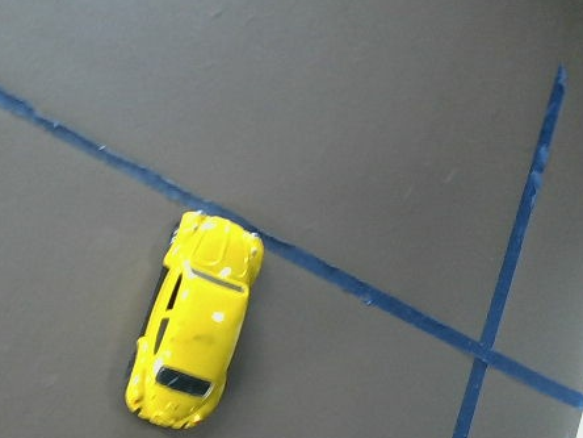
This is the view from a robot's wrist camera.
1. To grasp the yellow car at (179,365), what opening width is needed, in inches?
1.8
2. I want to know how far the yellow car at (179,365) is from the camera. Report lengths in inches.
11.3
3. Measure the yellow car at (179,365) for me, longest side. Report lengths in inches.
4.2
